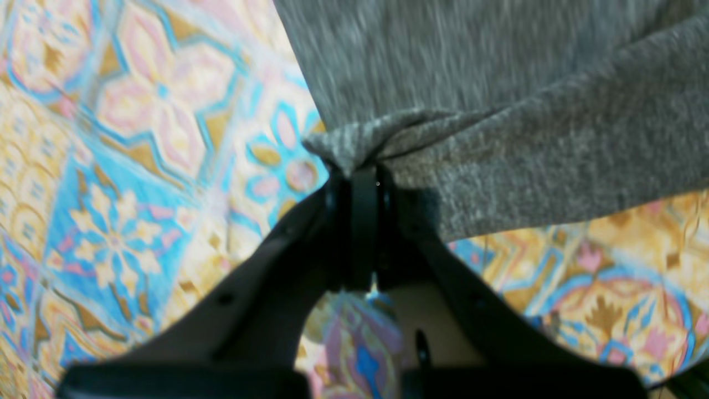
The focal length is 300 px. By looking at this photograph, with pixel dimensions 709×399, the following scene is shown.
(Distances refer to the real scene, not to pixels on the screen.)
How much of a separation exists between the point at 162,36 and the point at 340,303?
0.173 m

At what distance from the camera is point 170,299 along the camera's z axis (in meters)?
0.178

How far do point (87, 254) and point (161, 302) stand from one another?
56 millimetres

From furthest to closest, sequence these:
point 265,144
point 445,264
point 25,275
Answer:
point 25,275 → point 265,144 → point 445,264

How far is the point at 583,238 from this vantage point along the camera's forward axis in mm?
146

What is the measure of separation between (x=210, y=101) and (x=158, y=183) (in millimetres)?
56

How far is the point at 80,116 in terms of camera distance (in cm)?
17.1

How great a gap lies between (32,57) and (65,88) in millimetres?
28

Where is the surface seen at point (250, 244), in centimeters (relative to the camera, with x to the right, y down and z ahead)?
(-6.1, 2.4, 16.6)

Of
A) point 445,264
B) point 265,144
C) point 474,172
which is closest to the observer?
point 445,264

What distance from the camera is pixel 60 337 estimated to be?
194mm

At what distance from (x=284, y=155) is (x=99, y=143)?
11.2cm

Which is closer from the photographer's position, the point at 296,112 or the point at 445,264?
the point at 445,264

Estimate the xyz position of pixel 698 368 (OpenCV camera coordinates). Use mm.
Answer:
(168, 83, 145)

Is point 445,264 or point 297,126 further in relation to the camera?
point 297,126

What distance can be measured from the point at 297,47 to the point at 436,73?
0.071m

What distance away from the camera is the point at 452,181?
136 millimetres

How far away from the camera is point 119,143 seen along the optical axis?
6.70 inches

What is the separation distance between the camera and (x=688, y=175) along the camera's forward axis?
128 millimetres

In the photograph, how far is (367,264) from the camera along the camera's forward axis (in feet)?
0.321

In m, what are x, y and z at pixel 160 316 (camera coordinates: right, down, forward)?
(-0.121, 0.069, 0.180)

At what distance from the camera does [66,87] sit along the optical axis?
170 mm
